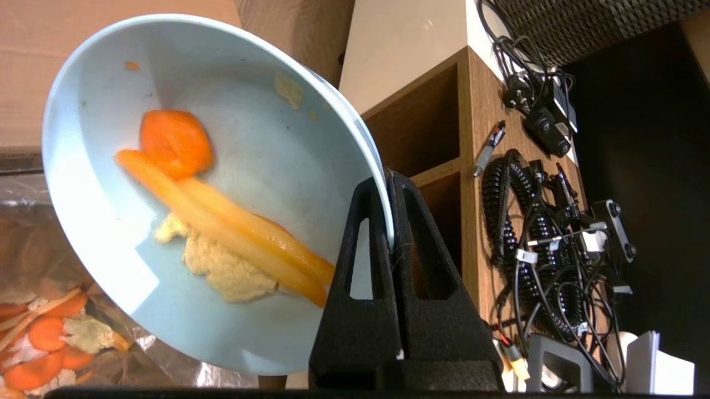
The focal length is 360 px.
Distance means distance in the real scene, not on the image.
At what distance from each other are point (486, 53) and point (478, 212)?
27.3cm

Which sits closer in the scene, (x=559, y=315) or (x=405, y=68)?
(x=559, y=315)

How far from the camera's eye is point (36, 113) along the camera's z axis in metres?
0.429

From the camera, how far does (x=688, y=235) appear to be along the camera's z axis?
56.2 centimetres

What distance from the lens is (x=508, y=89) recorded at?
48.2cm

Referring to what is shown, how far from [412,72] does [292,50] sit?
476mm

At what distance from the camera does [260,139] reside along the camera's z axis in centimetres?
14.7

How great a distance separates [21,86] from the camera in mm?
427

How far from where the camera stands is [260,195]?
161mm

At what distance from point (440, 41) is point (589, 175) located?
430mm

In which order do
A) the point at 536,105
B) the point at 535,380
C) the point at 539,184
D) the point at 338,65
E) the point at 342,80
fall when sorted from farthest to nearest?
the point at 338,65 > the point at 342,80 > the point at 536,105 > the point at 539,184 > the point at 535,380

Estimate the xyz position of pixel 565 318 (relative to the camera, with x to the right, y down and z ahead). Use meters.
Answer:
(0.207, 0.115, 0.353)

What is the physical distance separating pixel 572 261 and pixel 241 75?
409 millimetres

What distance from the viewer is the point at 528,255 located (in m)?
0.336

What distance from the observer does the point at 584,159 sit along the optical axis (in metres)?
0.731

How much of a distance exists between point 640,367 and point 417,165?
421 mm

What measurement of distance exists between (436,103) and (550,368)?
1.190 feet

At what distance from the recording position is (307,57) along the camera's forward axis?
37.30 inches

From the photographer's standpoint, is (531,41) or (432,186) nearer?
(432,186)

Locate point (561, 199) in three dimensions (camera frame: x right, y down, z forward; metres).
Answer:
(0.287, -0.005, 0.498)

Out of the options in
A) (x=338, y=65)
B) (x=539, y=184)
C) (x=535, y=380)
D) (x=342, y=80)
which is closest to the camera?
(x=535, y=380)

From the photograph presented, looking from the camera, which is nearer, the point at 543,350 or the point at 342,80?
the point at 543,350

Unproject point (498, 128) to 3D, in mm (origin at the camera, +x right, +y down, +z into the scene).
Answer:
(174, -92, 435)
